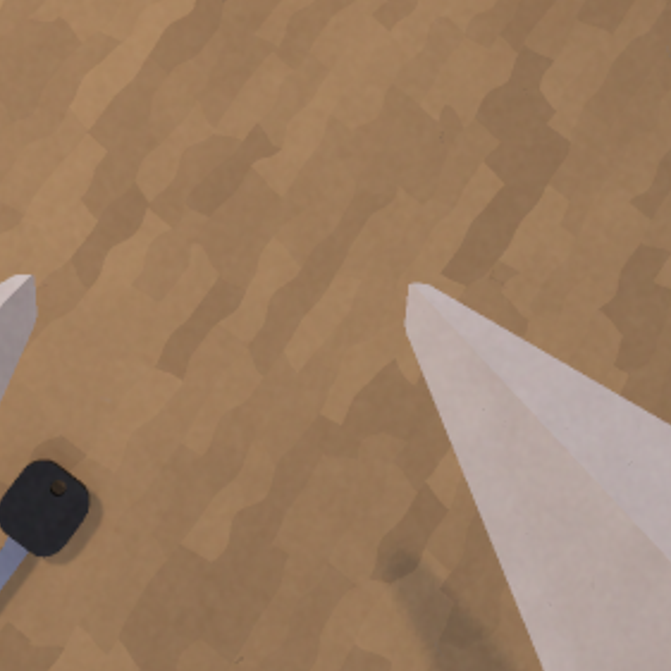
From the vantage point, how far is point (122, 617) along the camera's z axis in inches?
7.49

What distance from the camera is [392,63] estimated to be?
0.211 meters

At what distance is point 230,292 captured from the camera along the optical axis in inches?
7.77

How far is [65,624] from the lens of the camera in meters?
0.186

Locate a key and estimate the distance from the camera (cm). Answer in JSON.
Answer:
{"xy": [27, 531], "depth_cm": 18.0}

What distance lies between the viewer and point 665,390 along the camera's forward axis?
23.2cm

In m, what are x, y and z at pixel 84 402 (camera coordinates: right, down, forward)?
(-0.066, 0.018, 0.187)

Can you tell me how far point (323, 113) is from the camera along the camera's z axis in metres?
0.205

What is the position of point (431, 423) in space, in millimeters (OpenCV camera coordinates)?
(25, 23, 213)

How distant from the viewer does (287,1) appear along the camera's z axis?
0.202m

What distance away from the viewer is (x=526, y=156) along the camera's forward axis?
22.2cm
